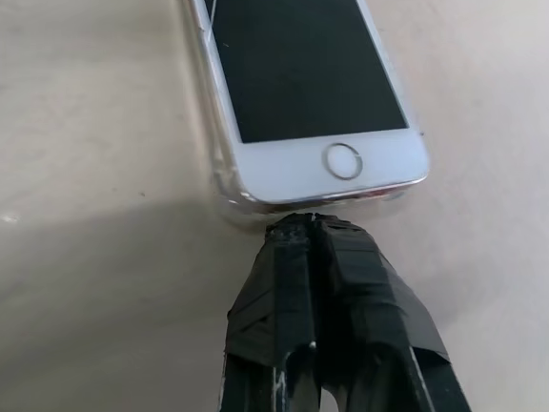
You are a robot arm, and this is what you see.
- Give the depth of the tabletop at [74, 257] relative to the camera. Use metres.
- The range from the camera to the tabletop at [74, 257] is 0.08 metres.
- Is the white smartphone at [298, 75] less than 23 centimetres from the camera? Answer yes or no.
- yes
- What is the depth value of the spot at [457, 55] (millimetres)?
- The range from the camera to the spot at [457, 55] is 145 millimetres.
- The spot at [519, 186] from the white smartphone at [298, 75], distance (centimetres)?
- Taking depth into account, the spot at [519, 186] and the white smartphone at [298, 75] are 10 centimetres apart.
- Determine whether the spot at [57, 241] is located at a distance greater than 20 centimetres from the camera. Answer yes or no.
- no
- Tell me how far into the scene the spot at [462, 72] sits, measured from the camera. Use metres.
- The depth of the spot at [462, 72] is 0.14 metres.
